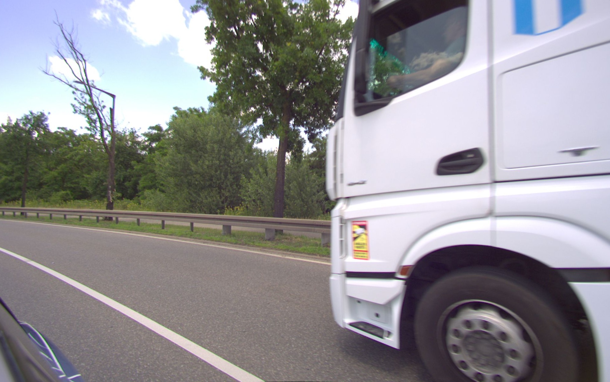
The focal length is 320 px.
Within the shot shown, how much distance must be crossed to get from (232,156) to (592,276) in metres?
19.3

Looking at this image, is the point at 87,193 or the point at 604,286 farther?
the point at 87,193

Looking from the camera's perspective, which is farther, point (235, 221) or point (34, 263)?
point (235, 221)

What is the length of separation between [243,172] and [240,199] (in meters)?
2.38

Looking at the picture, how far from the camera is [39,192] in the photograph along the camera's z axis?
48.6 m

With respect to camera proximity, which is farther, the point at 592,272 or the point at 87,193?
the point at 87,193

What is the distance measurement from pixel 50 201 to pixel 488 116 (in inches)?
2125

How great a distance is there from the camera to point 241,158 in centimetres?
2085

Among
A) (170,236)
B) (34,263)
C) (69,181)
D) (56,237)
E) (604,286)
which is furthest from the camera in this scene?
(69,181)

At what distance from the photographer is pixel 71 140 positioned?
1801 inches

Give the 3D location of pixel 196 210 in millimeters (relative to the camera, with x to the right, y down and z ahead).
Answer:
(-6381, 1238, 19560)

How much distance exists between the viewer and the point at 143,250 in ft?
34.4

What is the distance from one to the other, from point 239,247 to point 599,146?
9.11 metres

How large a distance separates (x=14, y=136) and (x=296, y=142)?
904 inches

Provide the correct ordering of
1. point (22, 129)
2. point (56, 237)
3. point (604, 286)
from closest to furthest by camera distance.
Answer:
point (604, 286)
point (56, 237)
point (22, 129)

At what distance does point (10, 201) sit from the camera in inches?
1744

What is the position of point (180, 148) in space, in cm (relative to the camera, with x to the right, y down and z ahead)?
(-758, -256, 2014)

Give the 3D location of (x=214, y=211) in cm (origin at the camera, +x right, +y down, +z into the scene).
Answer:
(-504, 122, 1869)

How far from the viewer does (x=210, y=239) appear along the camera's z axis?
12.8m

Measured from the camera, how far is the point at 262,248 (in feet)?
31.6

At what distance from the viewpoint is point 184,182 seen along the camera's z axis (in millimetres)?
22642

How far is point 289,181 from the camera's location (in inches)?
659

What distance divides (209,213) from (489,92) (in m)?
18.0
